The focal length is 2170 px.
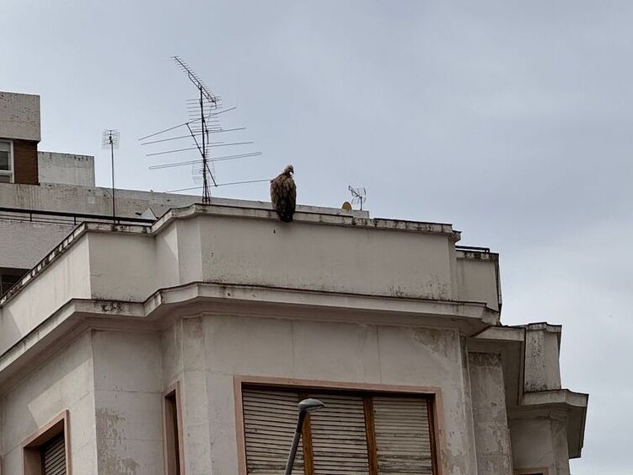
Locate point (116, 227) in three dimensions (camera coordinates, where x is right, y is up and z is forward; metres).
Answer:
(-3.32, 0.17, 36.11)

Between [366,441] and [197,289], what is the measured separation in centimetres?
381

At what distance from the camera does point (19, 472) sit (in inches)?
1463

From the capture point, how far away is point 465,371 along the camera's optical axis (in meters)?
37.0

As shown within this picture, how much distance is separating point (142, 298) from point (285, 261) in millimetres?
2423

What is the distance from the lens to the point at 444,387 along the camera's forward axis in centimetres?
3630

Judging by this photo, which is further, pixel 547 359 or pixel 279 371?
pixel 547 359

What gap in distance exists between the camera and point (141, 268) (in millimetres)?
35920

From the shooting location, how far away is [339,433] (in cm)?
3537

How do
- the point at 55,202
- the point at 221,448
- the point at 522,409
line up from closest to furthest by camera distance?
the point at 221,448, the point at 522,409, the point at 55,202

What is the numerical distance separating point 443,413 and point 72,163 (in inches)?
1296

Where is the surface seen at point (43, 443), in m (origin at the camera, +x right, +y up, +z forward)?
(-4.64, -3.50, 36.93)

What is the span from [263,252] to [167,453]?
368cm

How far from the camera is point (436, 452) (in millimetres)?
35804

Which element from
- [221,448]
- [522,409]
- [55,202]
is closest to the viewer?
[221,448]

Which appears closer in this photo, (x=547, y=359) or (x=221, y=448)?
(x=221, y=448)

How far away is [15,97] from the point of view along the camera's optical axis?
210ft

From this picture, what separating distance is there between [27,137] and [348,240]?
28784 mm

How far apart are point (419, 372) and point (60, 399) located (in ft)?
19.6

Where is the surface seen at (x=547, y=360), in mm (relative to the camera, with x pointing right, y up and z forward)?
(4480, -2387, 42074)

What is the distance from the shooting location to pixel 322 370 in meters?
35.5

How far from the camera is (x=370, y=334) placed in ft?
119
